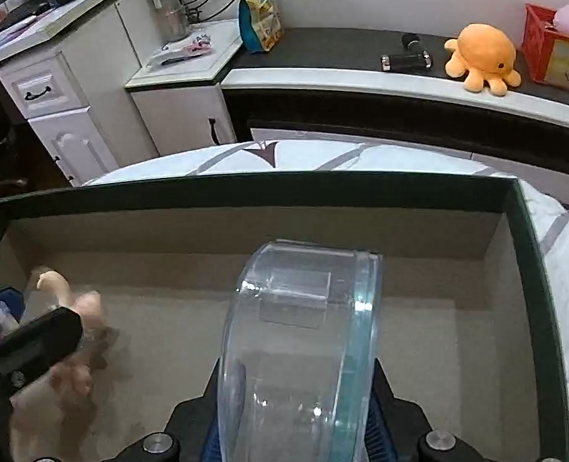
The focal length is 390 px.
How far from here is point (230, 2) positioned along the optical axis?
109.2 cm

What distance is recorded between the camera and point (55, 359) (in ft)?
0.38

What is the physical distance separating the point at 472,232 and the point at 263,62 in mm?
953

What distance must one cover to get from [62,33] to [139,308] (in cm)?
93.2

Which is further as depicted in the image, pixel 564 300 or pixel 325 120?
pixel 325 120

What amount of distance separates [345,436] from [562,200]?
106.4cm

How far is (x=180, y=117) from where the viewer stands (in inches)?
41.77

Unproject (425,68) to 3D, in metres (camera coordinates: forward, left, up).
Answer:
(0.856, -0.340, 0.407)

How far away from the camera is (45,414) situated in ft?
0.48

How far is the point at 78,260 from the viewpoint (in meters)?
0.21

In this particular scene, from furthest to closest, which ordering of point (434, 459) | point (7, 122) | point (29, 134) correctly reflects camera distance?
point (29, 134), point (7, 122), point (434, 459)

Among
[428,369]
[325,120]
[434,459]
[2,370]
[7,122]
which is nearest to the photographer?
[434,459]

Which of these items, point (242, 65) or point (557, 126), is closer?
point (557, 126)

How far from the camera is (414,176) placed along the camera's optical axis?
0.481ft

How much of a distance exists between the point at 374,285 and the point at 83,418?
0.510 feet

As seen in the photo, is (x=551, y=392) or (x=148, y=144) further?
(x=148, y=144)

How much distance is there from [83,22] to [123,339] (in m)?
0.98

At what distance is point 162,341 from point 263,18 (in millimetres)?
1037

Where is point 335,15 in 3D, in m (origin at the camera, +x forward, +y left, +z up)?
(1.057, -0.148, 0.665)

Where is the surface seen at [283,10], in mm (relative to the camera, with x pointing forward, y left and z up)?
(1084, 8, 696)

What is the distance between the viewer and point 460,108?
30.98 inches

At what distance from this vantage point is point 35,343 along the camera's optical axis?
106 millimetres

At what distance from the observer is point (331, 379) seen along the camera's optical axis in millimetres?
80
